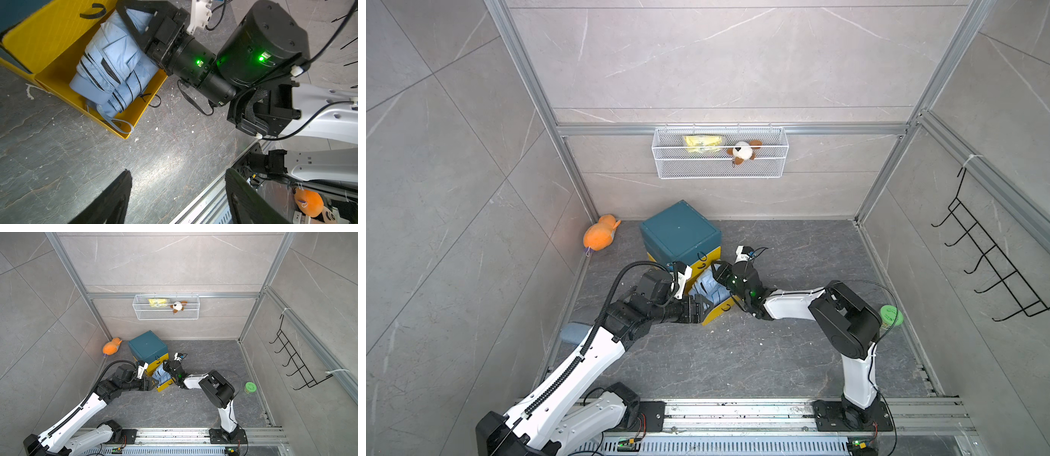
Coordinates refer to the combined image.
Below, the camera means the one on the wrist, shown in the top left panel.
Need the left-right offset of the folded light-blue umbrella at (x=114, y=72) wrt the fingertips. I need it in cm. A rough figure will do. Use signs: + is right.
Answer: -9
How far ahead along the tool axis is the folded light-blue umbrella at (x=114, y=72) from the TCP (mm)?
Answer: 119
